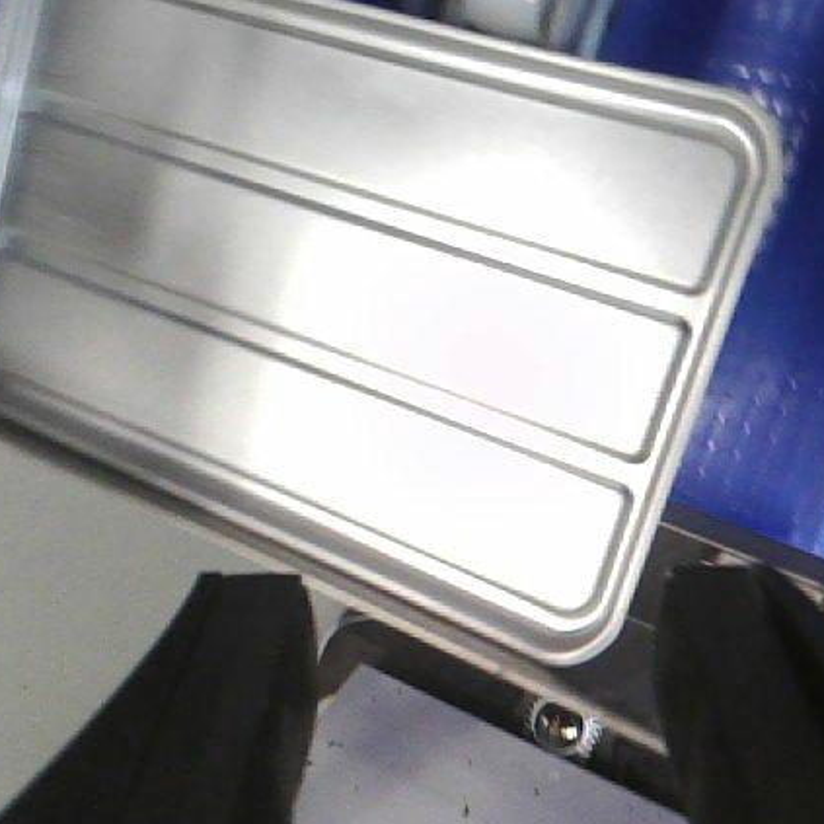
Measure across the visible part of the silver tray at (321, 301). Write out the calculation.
True span ~ 14.0 cm
Endpoints: (248, 529), (412, 21)
Span in pixels = sqrt((412 - 248)**2 + (529 - 21)**2) = 534 px
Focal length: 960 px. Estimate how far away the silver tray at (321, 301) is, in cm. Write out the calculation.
Depth = focal length * true span / span in pixels = 960 * 14.0 / 534 = 25.2 cm
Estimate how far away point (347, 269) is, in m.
0.255
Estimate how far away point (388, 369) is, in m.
0.251
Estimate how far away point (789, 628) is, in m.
0.092
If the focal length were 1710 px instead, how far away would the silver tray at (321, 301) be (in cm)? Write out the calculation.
Depth = focal length * true span / span in pixels = 1710 * 14.0 / 534 = 44.8 cm
